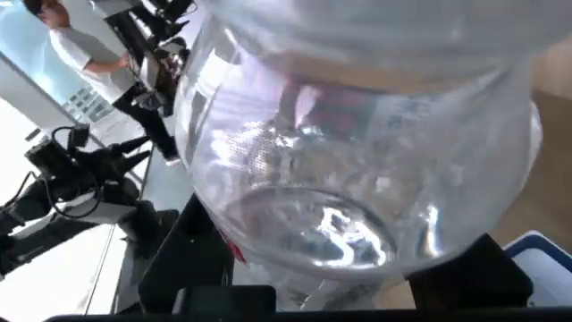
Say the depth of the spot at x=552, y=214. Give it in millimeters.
Approximately 385 millimeters.
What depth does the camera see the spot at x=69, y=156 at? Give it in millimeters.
It's about 622 millimeters away.
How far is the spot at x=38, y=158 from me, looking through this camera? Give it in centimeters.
It's about 58.7 centimeters away.
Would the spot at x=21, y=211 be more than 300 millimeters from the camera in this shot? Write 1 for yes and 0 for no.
1
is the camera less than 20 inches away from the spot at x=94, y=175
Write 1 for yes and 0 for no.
0
